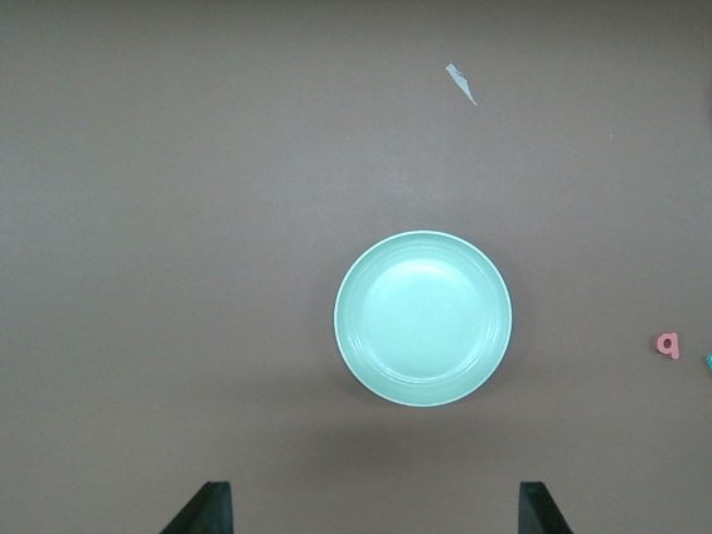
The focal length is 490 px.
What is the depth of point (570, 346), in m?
0.575
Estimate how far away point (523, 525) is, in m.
0.142
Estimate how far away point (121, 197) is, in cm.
54.7
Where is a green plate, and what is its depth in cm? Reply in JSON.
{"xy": [424, 311], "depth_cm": 56.2}
